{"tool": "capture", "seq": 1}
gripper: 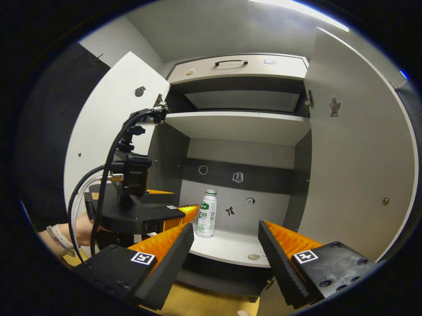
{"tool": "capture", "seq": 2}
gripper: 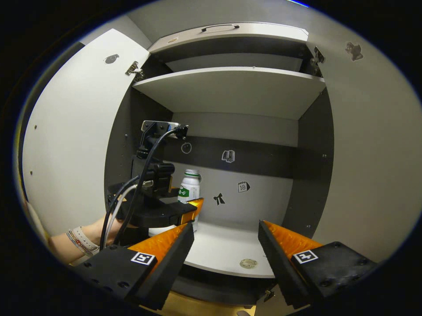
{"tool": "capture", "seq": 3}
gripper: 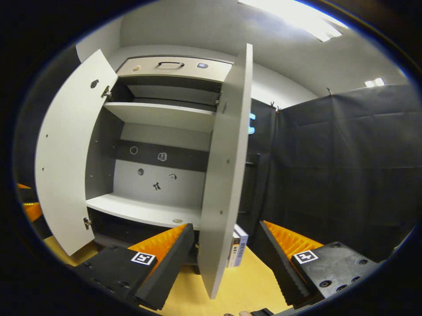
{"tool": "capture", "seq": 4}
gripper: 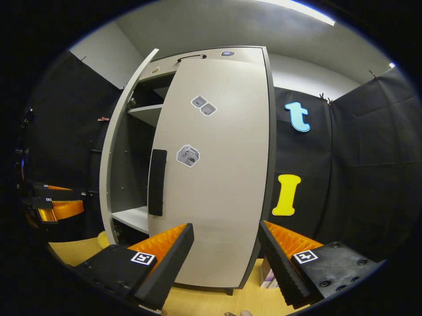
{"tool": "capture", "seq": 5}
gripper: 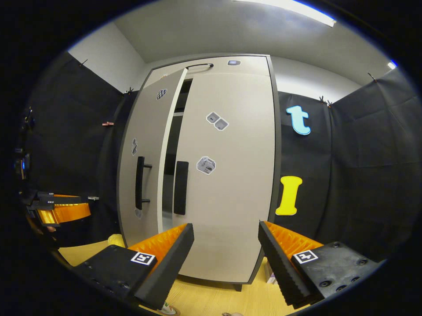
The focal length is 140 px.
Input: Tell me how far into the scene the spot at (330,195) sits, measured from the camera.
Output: Around 70.0 cm
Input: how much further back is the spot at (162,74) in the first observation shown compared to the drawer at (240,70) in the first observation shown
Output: Around 142.2 cm
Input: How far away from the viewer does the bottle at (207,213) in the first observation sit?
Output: Around 42.1 cm
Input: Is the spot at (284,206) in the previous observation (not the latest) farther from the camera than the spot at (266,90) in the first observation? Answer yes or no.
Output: Yes
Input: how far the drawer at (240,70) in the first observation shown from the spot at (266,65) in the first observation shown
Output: Around 9.3 cm
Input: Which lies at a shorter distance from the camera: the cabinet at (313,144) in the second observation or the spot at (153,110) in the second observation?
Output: The cabinet at (313,144) in the second observation
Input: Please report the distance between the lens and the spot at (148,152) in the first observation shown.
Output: Around 42.3 cm
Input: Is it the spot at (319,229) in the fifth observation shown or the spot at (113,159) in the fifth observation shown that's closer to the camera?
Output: The spot at (319,229) in the fifth observation shown
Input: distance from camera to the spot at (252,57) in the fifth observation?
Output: Around 38.7 cm
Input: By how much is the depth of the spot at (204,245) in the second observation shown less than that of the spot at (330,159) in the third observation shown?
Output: 37.6 cm
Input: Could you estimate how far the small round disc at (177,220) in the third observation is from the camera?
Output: Around 45.9 cm
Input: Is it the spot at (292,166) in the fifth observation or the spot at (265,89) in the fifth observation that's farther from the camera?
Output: The spot at (292,166) in the fifth observation
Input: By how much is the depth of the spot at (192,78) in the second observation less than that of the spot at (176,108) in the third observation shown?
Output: 18.2 cm
